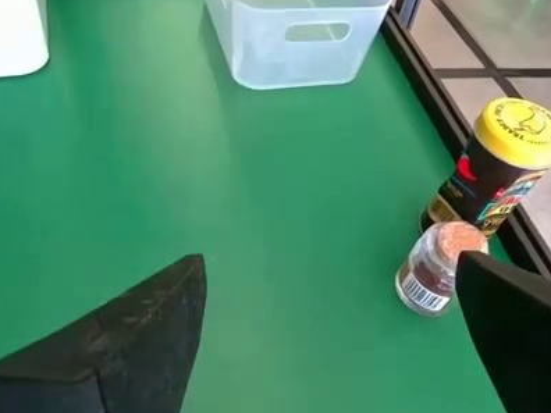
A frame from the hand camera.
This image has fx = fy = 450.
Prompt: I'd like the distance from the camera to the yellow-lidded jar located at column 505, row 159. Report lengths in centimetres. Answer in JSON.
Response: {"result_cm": 25.0}

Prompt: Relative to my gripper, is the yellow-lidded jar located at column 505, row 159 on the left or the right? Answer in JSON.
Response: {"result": "right"}

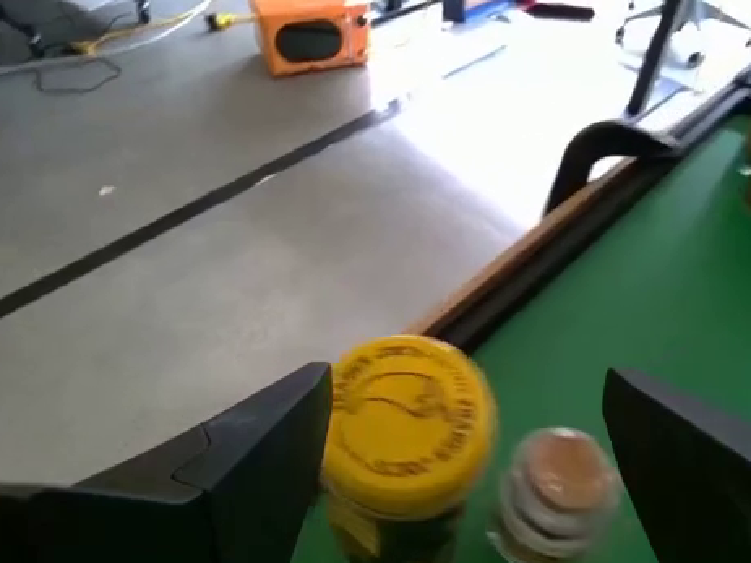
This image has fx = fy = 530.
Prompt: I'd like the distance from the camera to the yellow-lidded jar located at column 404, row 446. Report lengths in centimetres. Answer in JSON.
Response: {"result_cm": 13.2}

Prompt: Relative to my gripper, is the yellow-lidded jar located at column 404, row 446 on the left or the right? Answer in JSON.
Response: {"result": "left"}

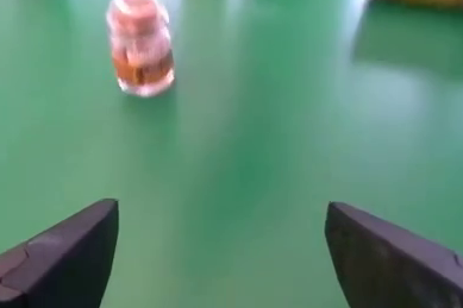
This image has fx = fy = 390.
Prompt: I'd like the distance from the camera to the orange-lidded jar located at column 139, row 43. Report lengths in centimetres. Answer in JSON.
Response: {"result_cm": 23.6}

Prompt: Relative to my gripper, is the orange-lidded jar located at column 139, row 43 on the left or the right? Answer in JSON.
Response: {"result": "left"}

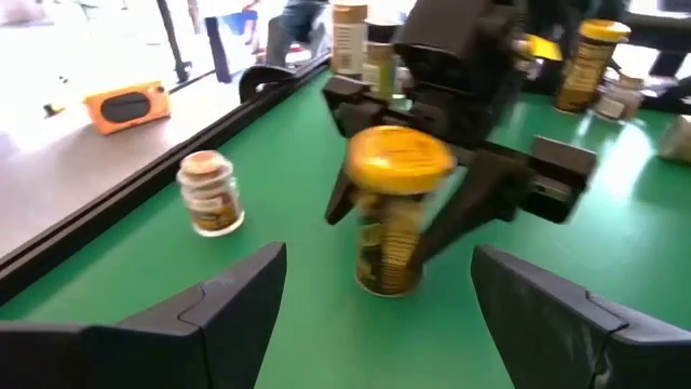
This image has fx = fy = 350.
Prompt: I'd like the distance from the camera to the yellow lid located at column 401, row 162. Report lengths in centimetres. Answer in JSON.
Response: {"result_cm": 18.2}

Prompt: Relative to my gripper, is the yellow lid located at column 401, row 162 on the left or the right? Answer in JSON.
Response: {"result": "right"}

